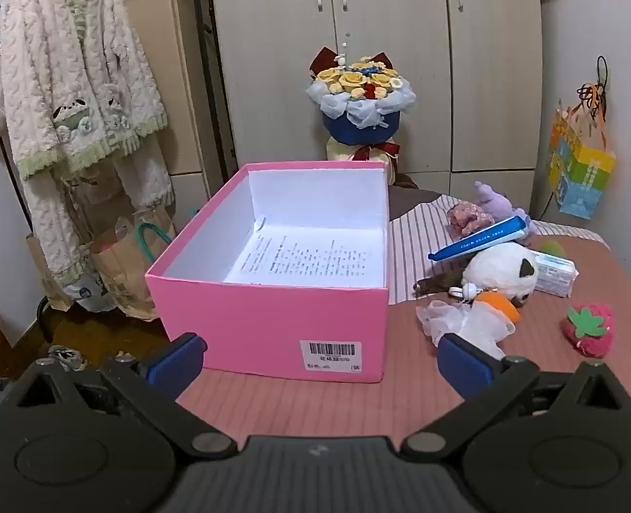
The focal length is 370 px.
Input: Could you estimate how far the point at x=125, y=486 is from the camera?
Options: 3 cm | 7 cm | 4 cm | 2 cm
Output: 4 cm
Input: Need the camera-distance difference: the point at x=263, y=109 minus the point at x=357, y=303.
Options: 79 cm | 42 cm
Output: 79 cm
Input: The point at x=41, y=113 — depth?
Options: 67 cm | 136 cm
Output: 67 cm
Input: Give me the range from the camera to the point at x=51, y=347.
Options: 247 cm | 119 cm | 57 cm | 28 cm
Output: 119 cm
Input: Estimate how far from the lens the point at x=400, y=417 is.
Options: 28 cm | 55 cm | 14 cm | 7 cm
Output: 28 cm
